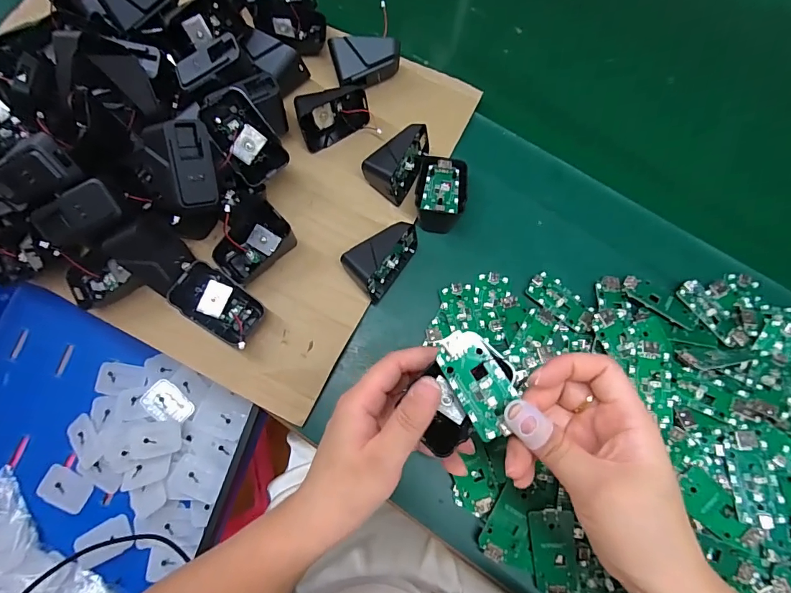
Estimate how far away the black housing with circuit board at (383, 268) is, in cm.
36.0
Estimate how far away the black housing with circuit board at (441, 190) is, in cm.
38.2
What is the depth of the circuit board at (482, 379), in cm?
24.5
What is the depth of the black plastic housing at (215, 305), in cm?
35.0
